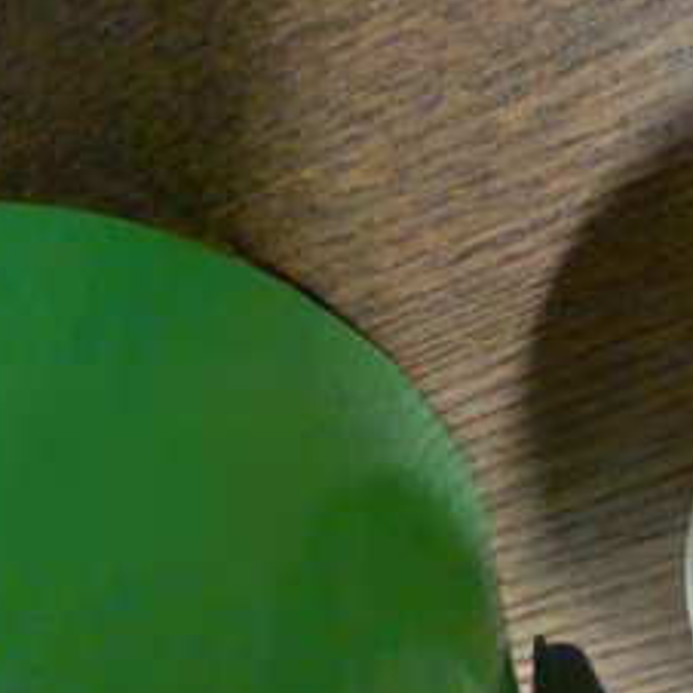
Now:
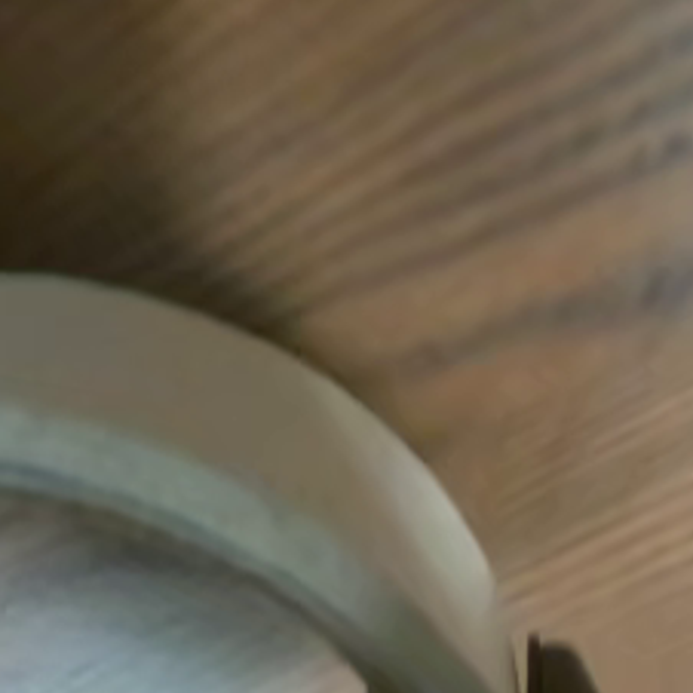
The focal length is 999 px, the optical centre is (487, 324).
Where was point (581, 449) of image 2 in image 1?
out of view
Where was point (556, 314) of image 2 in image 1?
out of view
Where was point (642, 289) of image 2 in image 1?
out of view
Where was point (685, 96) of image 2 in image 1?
out of view
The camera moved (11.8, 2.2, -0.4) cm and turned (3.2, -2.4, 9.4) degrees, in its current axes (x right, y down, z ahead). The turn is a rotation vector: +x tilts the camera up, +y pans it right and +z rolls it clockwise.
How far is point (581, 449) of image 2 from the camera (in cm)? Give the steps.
Same point in image 1: out of view, so can't triangulate
Depth ≈ 11.0 cm
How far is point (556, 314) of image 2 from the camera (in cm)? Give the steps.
Same point in image 1: out of view, so can't triangulate
Depth ≈ 10.3 cm
